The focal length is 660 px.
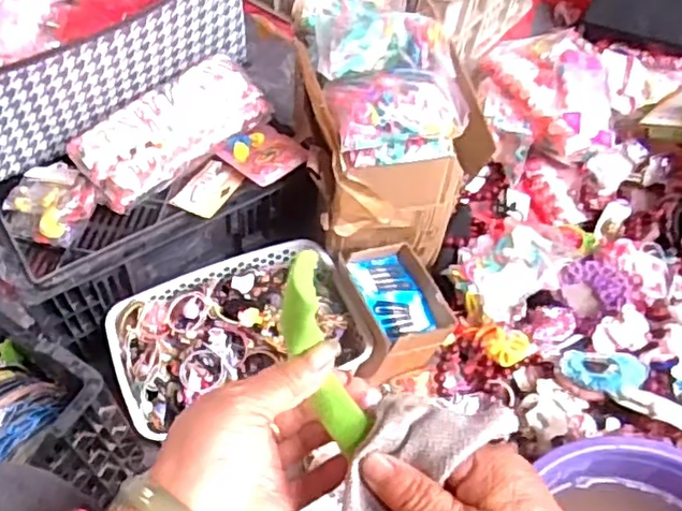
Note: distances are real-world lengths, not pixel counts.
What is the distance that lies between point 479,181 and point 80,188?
0.625 metres

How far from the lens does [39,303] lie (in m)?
0.700

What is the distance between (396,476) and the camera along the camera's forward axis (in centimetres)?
30.3

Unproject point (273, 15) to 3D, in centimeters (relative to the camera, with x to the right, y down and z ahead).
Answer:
(-13.3, -45.9, 127.4)

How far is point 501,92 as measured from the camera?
1.078 meters

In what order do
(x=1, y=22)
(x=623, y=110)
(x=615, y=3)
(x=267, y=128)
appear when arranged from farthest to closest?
(x=615, y=3) → (x=623, y=110) → (x=267, y=128) → (x=1, y=22)

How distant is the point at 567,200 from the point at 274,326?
0.518 metres

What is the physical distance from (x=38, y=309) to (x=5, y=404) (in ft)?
0.431

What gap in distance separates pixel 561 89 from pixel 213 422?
902 millimetres

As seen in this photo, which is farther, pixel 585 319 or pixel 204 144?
pixel 585 319

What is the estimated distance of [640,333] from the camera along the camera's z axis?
2.930ft

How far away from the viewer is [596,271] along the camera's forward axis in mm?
944

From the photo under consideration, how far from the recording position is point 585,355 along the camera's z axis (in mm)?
883

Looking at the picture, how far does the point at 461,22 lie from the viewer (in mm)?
1113

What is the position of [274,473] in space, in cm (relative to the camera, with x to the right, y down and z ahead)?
(-3.5, 11.3, 33.5)

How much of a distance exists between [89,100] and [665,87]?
0.886 m

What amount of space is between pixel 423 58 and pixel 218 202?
0.278 meters

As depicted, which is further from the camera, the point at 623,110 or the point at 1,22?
the point at 623,110

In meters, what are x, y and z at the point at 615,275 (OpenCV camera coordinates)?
(0.355, 0.028, 0.938)

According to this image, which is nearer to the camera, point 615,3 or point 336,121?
point 336,121

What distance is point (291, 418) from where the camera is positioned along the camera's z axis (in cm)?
35.5

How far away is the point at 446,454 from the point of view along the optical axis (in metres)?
0.302

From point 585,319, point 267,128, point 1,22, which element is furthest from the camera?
point 585,319
